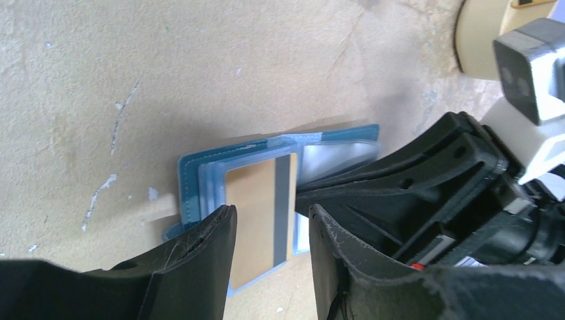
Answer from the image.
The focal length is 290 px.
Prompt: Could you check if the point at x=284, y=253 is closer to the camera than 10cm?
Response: No

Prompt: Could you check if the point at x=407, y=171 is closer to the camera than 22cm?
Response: Yes

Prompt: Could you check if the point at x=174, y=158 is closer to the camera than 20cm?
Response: Yes

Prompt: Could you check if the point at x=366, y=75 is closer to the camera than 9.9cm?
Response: No

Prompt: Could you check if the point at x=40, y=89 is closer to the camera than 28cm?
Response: Yes

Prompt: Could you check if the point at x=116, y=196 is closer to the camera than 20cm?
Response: Yes

